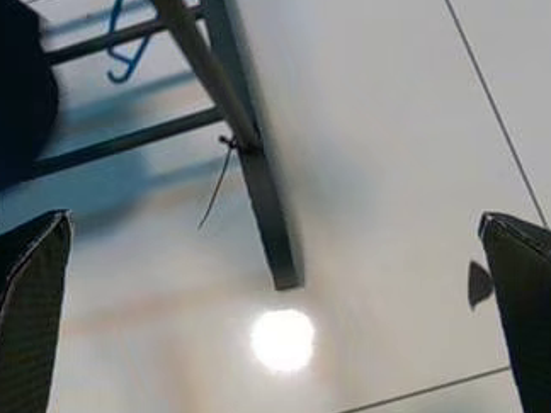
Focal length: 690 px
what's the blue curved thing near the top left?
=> a blue plastic hook or hanger
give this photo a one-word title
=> rack
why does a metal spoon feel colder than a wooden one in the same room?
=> metal carries heat away from your hand faster than wood does.
Could you tell me how far apart pixel 38,337 and the floor at 427,89 really are? No need to be exact.
=> 0.65 m
Between pixel 38,337 and pixel 291,211, which is further from where the shot was taken?
=> pixel 291,211
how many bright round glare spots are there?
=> there is one bright round glare spot.
